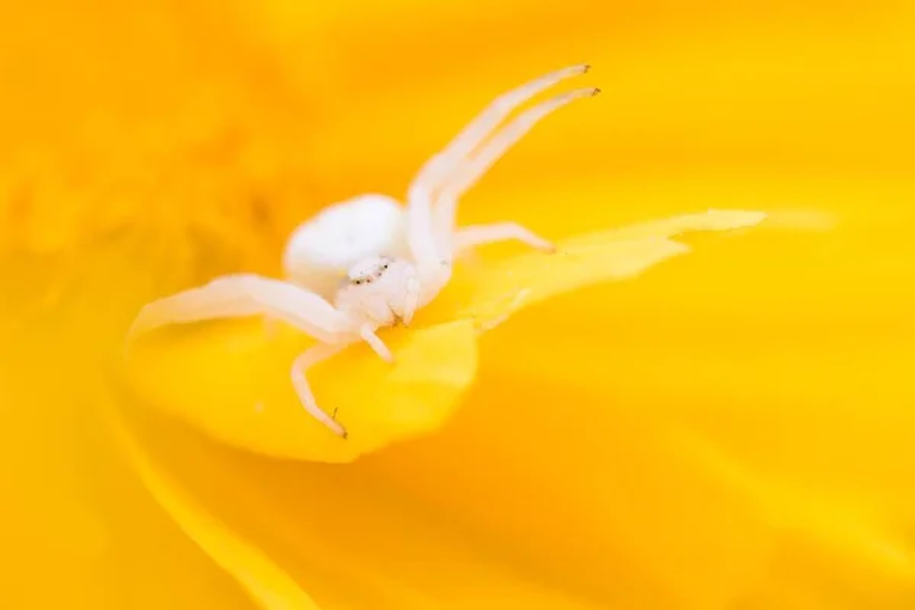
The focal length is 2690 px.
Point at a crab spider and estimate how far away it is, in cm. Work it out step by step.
Position in the image: (375, 249)
Opposite edges: (128, 336), (595, 93)
Size in the image = √((595 − 128)² + (336 − 93)²) = 526 px
Actual size ≈ 1.7 cm
Depth = focal length × actual size ÷ size in the image = 2690 × 1.7 ÷ 526 = 8.7 cm
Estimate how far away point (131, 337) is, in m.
0.089
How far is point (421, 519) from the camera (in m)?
0.084
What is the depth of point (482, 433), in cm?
8.3
